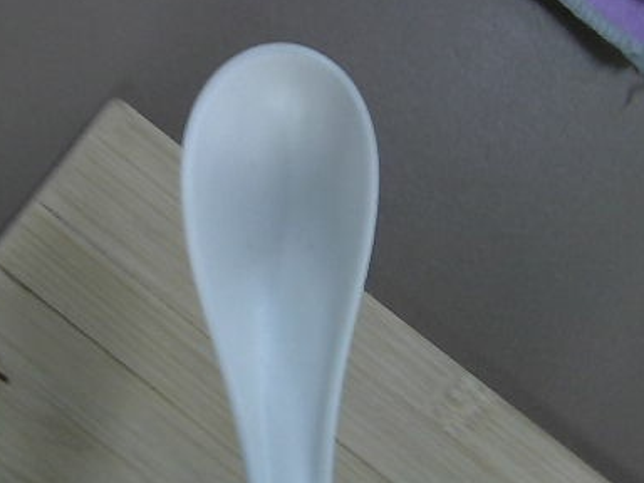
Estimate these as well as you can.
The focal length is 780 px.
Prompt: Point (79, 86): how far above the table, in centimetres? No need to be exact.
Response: 0

